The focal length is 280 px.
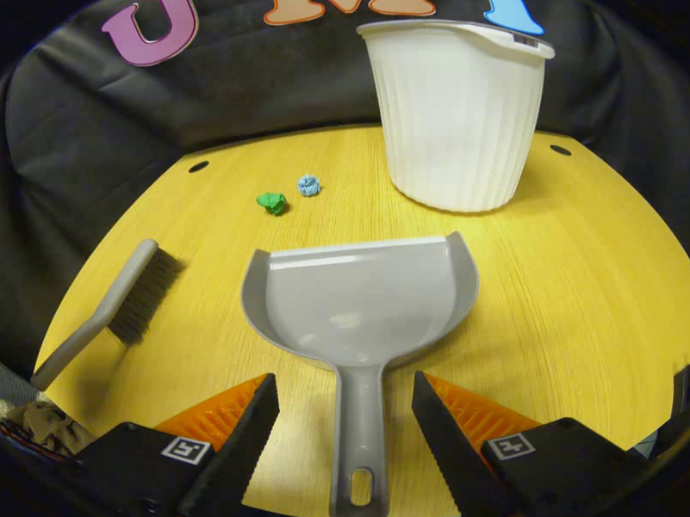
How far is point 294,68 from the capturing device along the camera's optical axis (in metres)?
0.423

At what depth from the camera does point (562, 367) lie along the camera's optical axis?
0.160 m

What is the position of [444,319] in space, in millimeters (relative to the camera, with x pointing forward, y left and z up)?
(215, -84, -58)

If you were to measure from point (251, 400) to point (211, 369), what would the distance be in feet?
0.426

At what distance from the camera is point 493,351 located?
0.615ft

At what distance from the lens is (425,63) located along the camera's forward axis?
17.5cm

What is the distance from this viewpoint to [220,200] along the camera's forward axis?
40.8 centimetres

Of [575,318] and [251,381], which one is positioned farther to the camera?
[575,318]

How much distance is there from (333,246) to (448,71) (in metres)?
0.222

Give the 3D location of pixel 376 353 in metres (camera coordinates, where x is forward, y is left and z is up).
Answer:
(0.204, -0.025, -0.085)

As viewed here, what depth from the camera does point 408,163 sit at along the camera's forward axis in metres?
0.294

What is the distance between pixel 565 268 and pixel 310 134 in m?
0.571

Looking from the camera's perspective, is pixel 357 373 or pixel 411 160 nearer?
pixel 357 373

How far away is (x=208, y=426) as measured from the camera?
3.14 inches

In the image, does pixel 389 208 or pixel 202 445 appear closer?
pixel 202 445

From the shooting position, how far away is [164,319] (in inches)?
9.77

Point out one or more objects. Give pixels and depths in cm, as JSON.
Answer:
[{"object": "dustpan", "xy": [360, 303], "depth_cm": 23.8}, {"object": "yellow desktop", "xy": [567, 294], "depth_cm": 21.0}]

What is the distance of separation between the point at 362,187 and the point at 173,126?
0.513 meters
